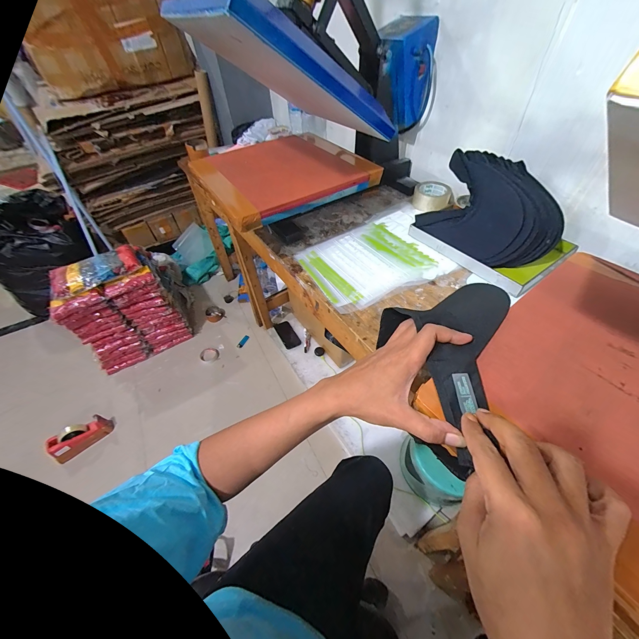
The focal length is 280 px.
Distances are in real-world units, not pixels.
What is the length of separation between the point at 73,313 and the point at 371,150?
1198 mm

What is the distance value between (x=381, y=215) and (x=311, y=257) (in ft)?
0.889

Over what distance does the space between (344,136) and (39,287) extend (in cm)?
156.3

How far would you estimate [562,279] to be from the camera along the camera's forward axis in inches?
15.48

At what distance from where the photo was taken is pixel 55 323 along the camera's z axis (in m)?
1.048

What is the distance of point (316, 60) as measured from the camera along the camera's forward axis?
47.0cm

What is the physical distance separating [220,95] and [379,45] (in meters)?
1.076

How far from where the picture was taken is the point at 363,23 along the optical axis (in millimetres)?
598

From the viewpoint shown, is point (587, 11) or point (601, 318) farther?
point (587, 11)

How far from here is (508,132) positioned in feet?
2.085

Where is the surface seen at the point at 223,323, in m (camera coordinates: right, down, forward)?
(-0.531, 0.025, 1.545)

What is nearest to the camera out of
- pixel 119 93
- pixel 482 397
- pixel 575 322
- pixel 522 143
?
pixel 482 397

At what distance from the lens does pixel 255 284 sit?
124.3 centimetres

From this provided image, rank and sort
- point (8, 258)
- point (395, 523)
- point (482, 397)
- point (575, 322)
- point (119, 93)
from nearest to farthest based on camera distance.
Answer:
point (482, 397) → point (575, 322) → point (395, 523) → point (8, 258) → point (119, 93)

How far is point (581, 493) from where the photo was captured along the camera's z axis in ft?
0.638

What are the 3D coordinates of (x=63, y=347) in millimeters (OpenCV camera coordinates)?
(-1048, 116, 1145)

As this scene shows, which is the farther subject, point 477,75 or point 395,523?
point 395,523

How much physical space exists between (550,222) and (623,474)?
1.597ft

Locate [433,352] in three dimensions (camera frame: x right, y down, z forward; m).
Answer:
(0.135, 0.039, 0.331)

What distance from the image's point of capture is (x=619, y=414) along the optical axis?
27.4 centimetres

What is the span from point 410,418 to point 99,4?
186.5cm

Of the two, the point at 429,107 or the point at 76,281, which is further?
the point at 76,281

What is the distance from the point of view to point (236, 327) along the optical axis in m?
1.561
